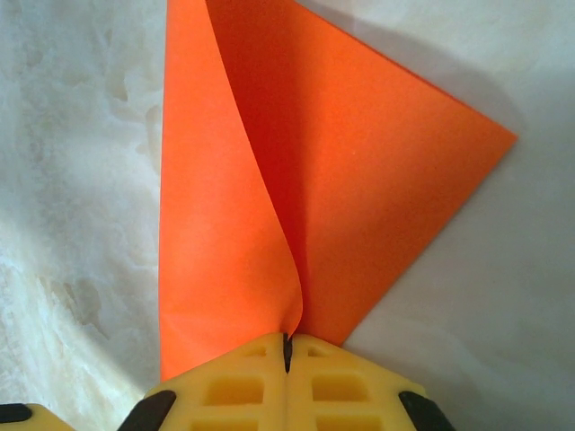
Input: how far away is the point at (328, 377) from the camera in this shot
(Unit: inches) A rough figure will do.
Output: 3 inches
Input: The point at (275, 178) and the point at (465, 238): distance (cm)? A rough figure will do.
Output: 4 centimeters
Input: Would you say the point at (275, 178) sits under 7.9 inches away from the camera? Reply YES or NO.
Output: YES
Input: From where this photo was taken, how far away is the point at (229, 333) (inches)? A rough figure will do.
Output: 4 inches
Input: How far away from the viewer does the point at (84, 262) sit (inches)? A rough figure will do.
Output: 7 inches
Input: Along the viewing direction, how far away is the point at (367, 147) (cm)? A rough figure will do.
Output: 7 centimeters
